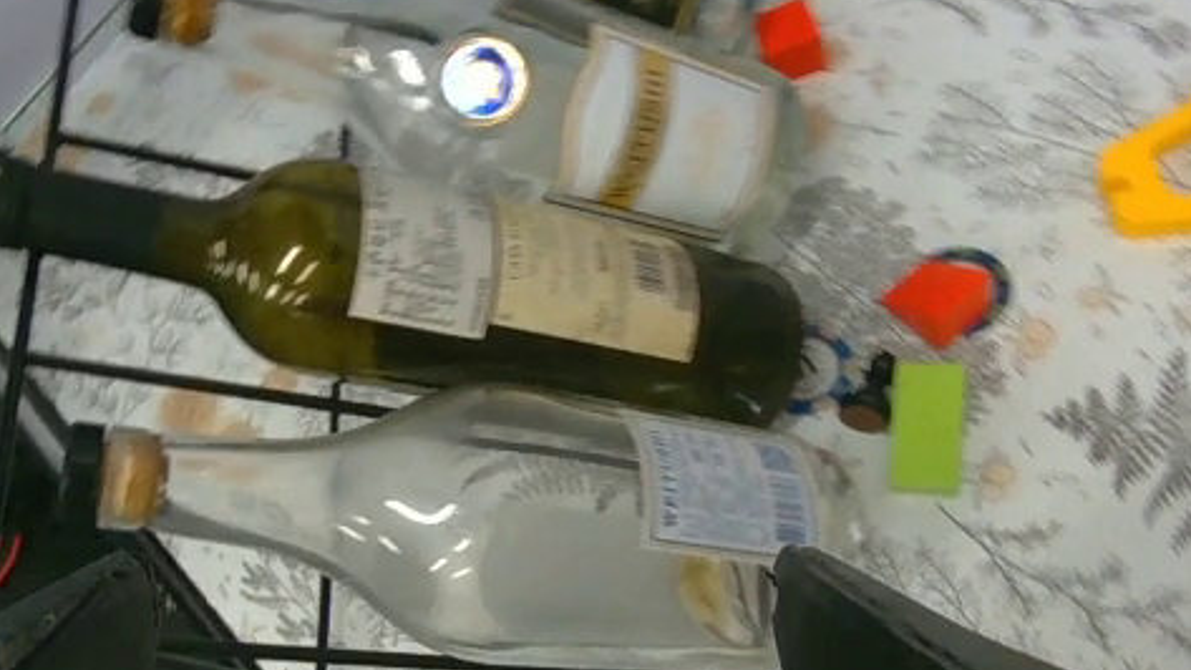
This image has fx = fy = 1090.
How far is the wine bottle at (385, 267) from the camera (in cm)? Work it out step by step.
Physical span ≈ 6.7 cm
Edge pixels: (365, 378), (403, 177)
Apparent span = √((403 - 365)² + (378 - 177)²) = 205 px
Depth = focal length · physical span / apparent span = 1090 · 6.7 / 205 = 35.6 cm
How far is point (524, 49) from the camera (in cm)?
37.3
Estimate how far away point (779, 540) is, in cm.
34.4
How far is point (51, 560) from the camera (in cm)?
57.1
